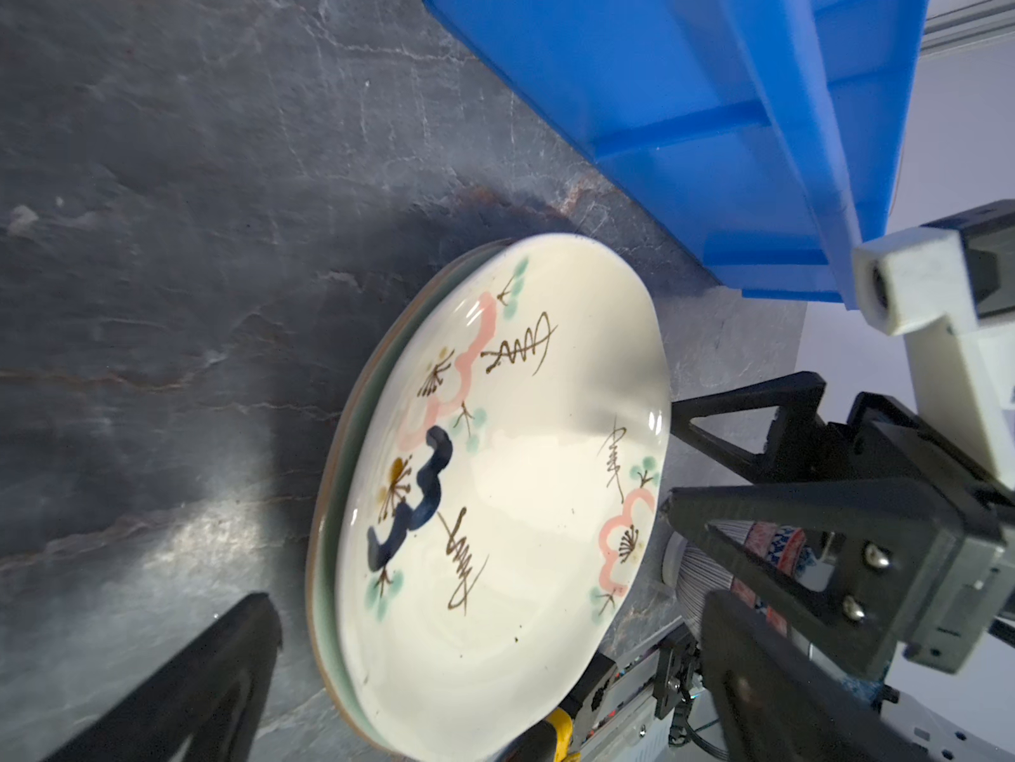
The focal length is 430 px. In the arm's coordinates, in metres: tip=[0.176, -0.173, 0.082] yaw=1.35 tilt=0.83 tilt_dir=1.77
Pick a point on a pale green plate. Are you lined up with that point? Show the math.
Pale green plate: at (327, 560)
Spot straight below the gripper: (369, 543)
Error right in the image ≈ -0.012 m
Error up in the image ≈ -0.001 m
Image right, in the arm's axes = (cos(yaw), sin(yaw)) = (cos(1.35), sin(1.35)) = (0.219, 0.976)
Image up, in the arm's axes = (-sin(yaw), cos(yaw)) = (-0.976, 0.219)
Move = error right × image right + error up × image up = -0.012 × (0.219, 0.976) + (-0.001) × (-0.976, 0.219) = (-0.002, -0.012) m
Target = tip + move = (0.176, -0.173) + (-0.002, -0.012) = (0.174, -0.185) m
Distance to move = √((-0.002)² + (-0.012)²) = 0.012 m
Lined up (within 0.02 m)? 0.012 < 0.02, so yes
